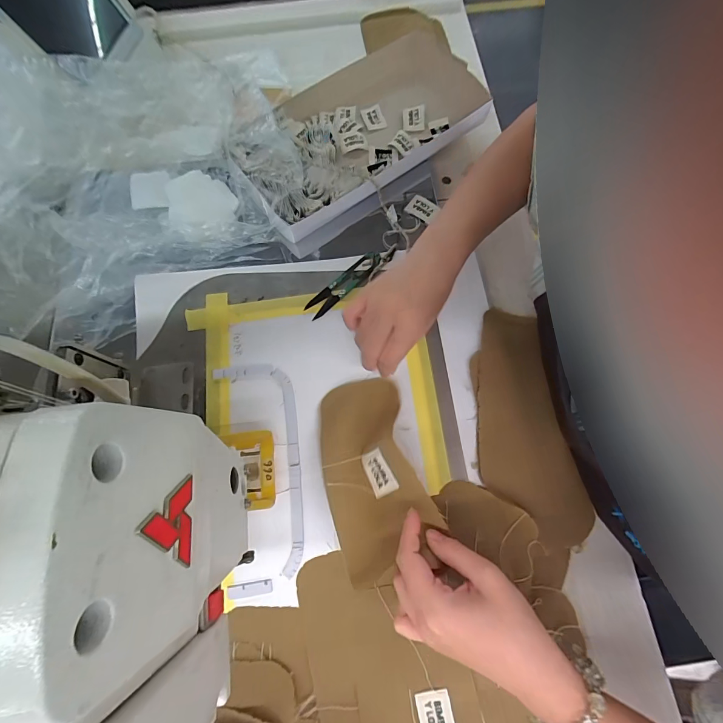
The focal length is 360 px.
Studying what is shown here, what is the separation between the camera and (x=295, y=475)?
0.35m

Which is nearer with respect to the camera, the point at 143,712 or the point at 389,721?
the point at 143,712

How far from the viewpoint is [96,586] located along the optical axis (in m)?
0.12

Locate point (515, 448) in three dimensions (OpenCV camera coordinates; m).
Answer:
(0.151, 0.085, 0.354)

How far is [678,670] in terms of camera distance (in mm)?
523

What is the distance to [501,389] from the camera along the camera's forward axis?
0.37 m

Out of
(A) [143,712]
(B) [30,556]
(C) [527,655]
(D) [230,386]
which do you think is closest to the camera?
(B) [30,556]

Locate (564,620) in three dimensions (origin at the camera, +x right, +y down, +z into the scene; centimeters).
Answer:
(18.0, 22.9, 31.9)

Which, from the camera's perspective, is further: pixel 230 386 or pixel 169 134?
pixel 169 134

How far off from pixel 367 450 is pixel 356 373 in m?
0.09

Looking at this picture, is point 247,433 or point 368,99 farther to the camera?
point 368,99

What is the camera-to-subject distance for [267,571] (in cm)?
33.1

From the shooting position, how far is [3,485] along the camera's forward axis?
4.29 inches

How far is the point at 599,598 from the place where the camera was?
13.56 inches

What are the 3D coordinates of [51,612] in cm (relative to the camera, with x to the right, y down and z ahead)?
(-8.7, 7.0, 10.1)

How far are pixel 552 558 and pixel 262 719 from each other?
10.89 inches

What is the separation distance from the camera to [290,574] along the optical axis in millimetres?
330

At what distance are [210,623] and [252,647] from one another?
15.8 centimetres

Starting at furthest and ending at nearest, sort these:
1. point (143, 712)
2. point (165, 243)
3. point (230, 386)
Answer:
point (165, 243), point (230, 386), point (143, 712)

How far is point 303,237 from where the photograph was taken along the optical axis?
433 mm

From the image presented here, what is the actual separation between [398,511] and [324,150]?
16.28 inches

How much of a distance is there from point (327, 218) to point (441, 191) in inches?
6.55

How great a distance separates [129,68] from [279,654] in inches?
25.57
